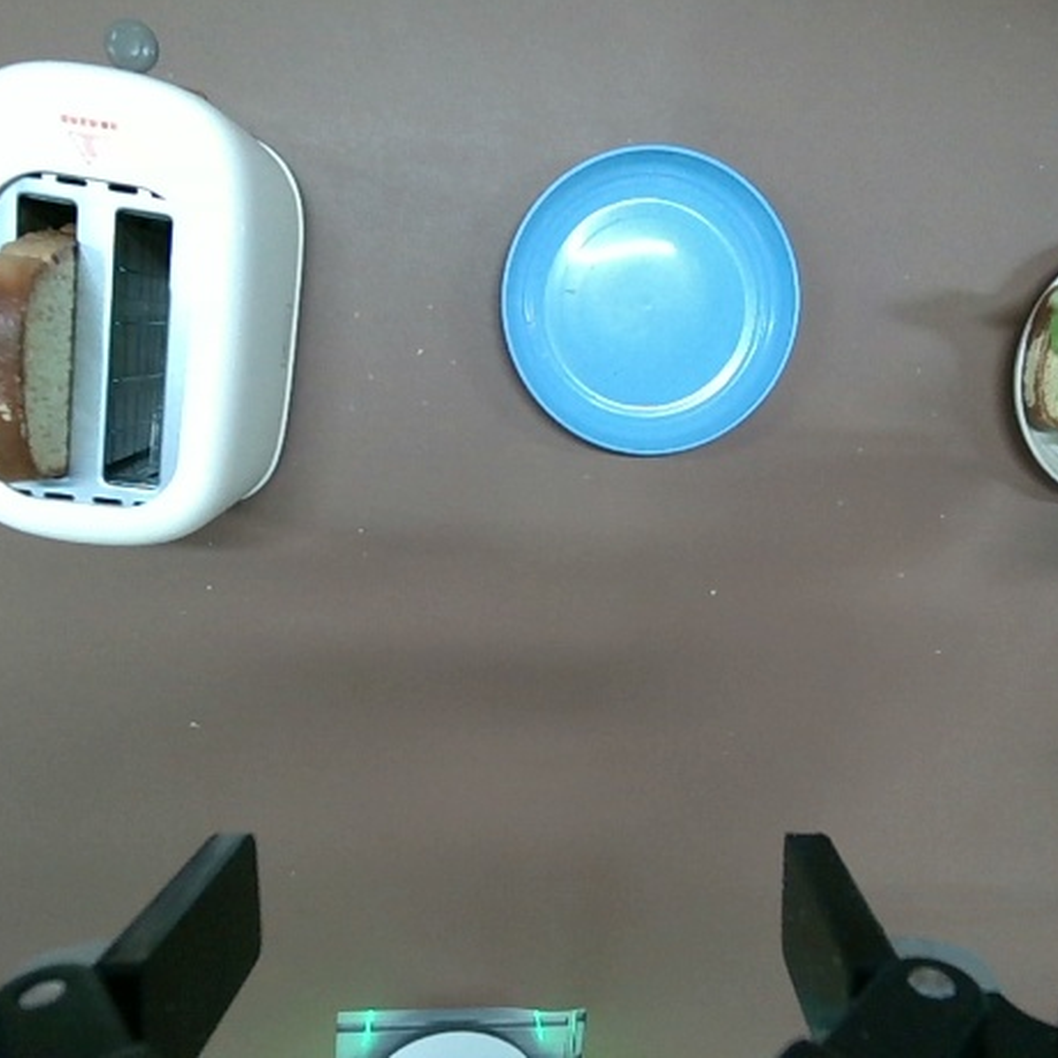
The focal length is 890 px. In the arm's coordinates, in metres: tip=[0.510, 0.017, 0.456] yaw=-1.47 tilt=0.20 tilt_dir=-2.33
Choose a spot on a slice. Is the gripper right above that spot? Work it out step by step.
Slice: pixel (24, 311)
Spot straight below the gripper: (478, 451)
Gap right in the picture ≈ -0.182 m
Gap up in the picture ≈ 0.100 m
Picture right, in the arm's axes = (cos(yaw), sin(yaw)) = (cos(-1.47), sin(-1.47)) = (0.101, -0.995)
Picture up, in the arm's axes = (-sin(yaw), cos(yaw)) = (0.995, 0.101)
Move = gap right × picture right + gap up × picture up = -0.182 × (0.101, -0.995) + 0.100 × (0.995, 0.101) = (0.081, 0.191) m
Goal = tip + move = (0.510, 0.017) + (0.081, 0.191) = (0.591, 0.208) m
Distance to move = √(0.081² + 0.191²) = 0.207 m
Lined up (within 0.02 m)? 0.207 ≥ 0.02, so no
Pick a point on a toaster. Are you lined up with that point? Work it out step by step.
Toaster: pixel (182, 208)
Spot straight below the gripper: (478, 451)
Gap right in the picture ≈ -0.132 m
Gap up in the picture ≈ 0.145 m
Picture right, in the arm's axes = (cos(yaw), sin(yaw)) = (cos(-1.47), sin(-1.47)) = (0.101, -0.995)
Picture up, in the arm's axes = (-sin(yaw), cos(yaw)) = (0.995, 0.101)
Move = gap right × picture right + gap up × picture up = -0.132 × (0.101, -0.995) + 0.145 × (0.995, 0.101) = (0.131, 0.146) m
Goal = tip + move = (0.510, 0.017) + (0.131, 0.146) = (0.641, 0.163) m
Distance to move = √(0.131² + 0.146²) = 0.196 m
Lined up (within 0.02 m)? 0.196 ≥ 0.02, so no
